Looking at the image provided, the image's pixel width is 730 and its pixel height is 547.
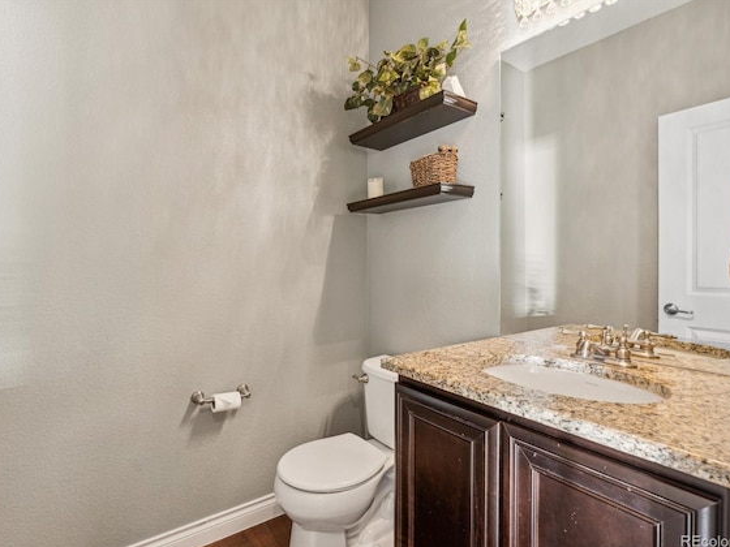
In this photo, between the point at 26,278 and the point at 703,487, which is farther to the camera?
the point at 26,278

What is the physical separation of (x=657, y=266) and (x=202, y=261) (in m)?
1.59

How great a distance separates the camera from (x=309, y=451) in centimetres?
165

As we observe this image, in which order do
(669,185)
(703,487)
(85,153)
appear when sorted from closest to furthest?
(703,487), (669,185), (85,153)

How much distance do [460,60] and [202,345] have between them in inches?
64.9

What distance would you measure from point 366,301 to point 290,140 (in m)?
0.95

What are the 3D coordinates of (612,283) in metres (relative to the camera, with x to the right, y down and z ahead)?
(0.75, 0.03, 1.24)

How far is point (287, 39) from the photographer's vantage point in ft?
6.16

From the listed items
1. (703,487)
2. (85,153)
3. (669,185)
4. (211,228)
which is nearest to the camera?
(703,487)

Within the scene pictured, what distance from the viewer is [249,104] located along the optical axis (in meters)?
1.77

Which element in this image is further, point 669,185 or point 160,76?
point 160,76

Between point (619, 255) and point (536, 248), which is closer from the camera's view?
point (619, 255)

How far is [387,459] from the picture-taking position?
1620 mm

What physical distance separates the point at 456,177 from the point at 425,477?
1.19m

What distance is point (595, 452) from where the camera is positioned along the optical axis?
29.4 inches

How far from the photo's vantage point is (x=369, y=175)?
221 cm

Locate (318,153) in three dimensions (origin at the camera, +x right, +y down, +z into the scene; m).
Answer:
(-0.24, -0.61, 2.01)

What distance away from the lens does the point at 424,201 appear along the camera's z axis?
177 centimetres

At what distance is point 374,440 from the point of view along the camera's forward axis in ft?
6.27

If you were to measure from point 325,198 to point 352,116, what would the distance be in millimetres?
493

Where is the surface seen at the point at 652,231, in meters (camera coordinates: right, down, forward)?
(0.80, -0.12, 1.14)

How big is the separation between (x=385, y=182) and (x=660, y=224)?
126cm

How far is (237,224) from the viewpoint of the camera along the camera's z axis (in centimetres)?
174
